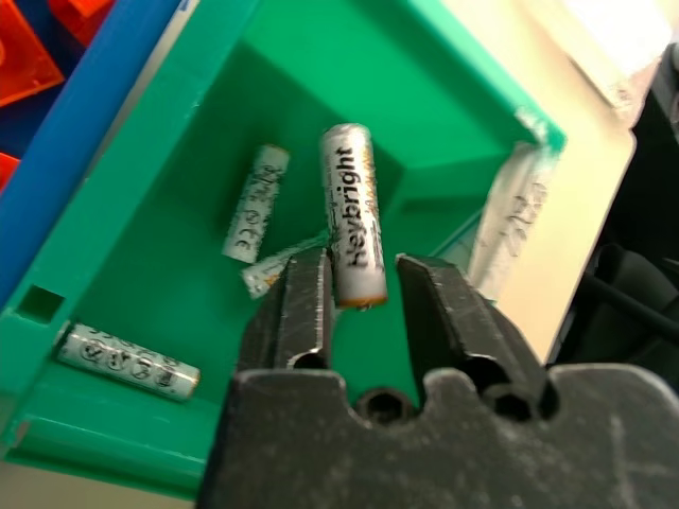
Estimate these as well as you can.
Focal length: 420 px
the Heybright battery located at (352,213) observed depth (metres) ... 0.11
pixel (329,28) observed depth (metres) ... 0.13
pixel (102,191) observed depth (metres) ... 0.09
